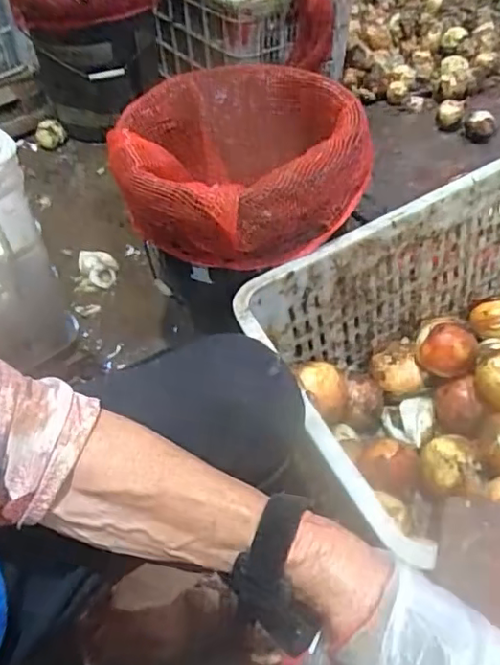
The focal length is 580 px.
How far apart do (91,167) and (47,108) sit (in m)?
0.209

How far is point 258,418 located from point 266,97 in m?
0.584

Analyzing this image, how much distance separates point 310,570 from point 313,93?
0.659m

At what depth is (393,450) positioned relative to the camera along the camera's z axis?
2.347ft

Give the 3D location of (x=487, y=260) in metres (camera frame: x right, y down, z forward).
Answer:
(0.344, -0.105, 0.854)

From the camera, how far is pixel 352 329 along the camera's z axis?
31.37 inches

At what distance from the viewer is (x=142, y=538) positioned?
33.0cm

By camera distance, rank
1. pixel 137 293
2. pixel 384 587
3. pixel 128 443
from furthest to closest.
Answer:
pixel 137 293 > pixel 128 443 > pixel 384 587

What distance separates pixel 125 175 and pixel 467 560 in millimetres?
526

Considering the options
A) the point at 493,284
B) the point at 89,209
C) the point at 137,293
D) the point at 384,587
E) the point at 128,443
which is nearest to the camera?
the point at 384,587

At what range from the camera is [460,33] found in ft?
5.159

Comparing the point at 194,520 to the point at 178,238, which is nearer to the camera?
the point at 194,520

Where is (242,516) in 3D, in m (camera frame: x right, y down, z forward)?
(-0.004, 0.099, 0.320)

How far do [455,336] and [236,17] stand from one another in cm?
87.1

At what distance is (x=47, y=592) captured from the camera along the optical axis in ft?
1.263

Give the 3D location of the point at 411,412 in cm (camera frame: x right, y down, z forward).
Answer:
(21.6, 10.7, 79.2)

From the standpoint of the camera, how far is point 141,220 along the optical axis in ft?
2.329

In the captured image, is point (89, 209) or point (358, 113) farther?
point (89, 209)

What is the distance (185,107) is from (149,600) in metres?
0.583

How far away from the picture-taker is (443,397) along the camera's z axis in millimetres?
783

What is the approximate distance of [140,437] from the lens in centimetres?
34.2

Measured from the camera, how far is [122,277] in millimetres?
1081

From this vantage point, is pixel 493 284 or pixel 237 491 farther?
pixel 493 284
